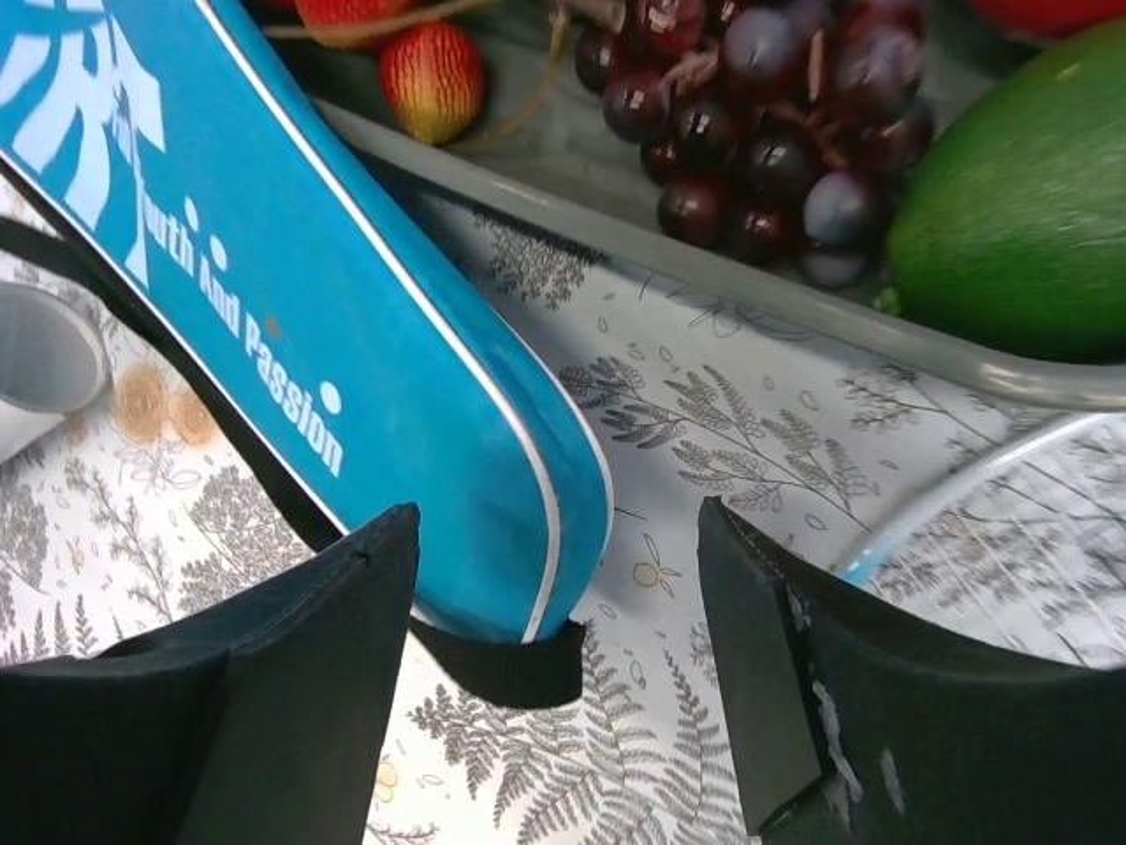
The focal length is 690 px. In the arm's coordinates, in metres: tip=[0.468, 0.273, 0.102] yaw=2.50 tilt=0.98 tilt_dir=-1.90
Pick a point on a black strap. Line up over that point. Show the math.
Black strap: at (533, 676)
Spot straight below the gripper: (602, 511)
Gap right in the image: about -0.022 m
Gap up in the image: about -0.045 m
Image right, in the arm's axes = (cos(yaw), sin(yaw)) = (cos(2.50), sin(2.50)) = (-0.801, 0.598)
Image up, in the arm's axes = (-sin(yaw), cos(yaw)) = (-0.598, -0.801)
Move = gap right * image right + gap up * image up = -0.022 * (-0.801, 0.598) + (-0.045) * (-0.598, -0.801) = (0.045, 0.023) m
Target = tip + move = (0.468, 0.273) + (0.045, 0.023) = (0.513, 0.296) m
Distance to move = sqrt(0.045^2 + 0.023^2) = 0.051 m
Lined up before the move (within 0.02 m)? 0.051 >= 0.02, so no
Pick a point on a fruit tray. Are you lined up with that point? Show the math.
Fruit tray: at (560, 175)
Spot straight below the gripper: (602, 511)
Gap right in the image: about -0.035 m
Gap up in the image: about 0.111 m
Image right, in the arm's axes = (cos(yaw), sin(yaw)) = (cos(2.50), sin(2.50)) = (-0.801, 0.598)
Image up, in the arm's axes = (-sin(yaw), cos(yaw)) = (-0.598, -0.801)
Move = gap right * image right + gap up * image up = -0.035 * (-0.801, 0.598) + 0.111 * (-0.598, -0.801) = (-0.038, -0.110) m
Target = tip + move = (0.468, 0.273) + (-0.038, -0.110) = (0.430, 0.163) m
Distance to move = sqrt((-0.038)^2 + (-0.110)^2) = 0.116 m
Lined up (within 0.02 m)? 0.116 >= 0.02, so no
